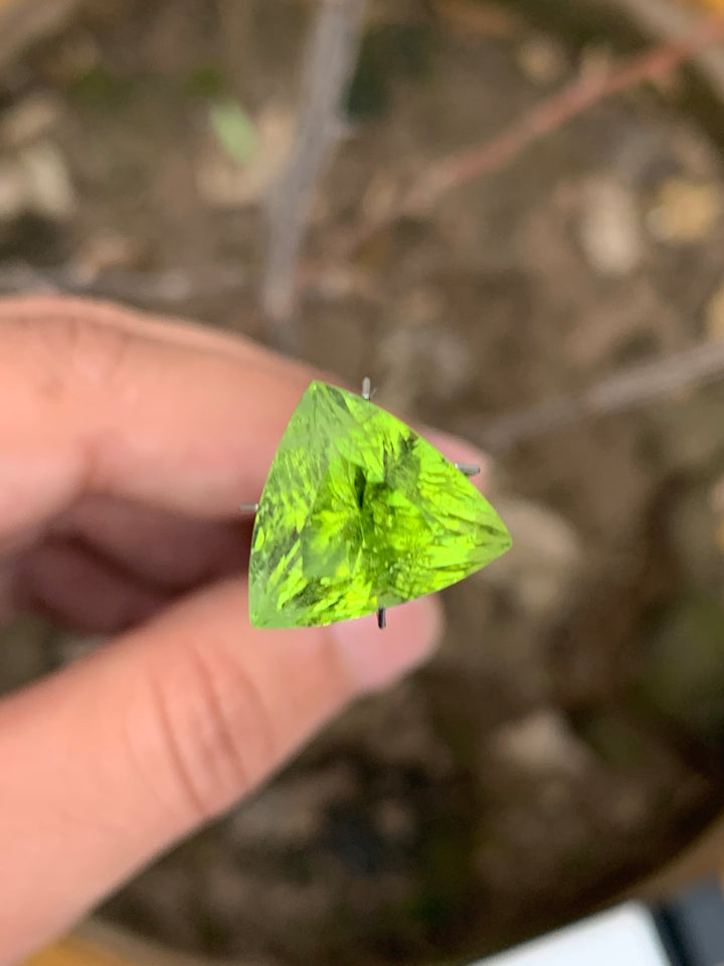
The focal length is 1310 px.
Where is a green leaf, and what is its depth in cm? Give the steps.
Location: (233, 130)
Edges: (217, 101), (249, 160)
Span in pixels = √((249 - 217)² + (160 - 101)²) = 67 px
Actual span ≈ 1.4 cm
Depth = focal length · actual span / span in pixels = 1310 · 1.4 / 67 = 27.4 cm
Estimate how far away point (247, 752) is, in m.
0.194
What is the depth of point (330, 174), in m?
0.272
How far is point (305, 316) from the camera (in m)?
0.268
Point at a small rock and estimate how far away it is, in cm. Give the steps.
Location: (535, 557)
Edges: (526, 500), (544, 619)
Span in pixels = √((544 - 526)² + (619 - 500)²) = 120 px
Actual span ≈ 2.4 cm
Depth = focal length · actual span / span in pixels = 1310 · 2.4 / 120 = 26.2 cm
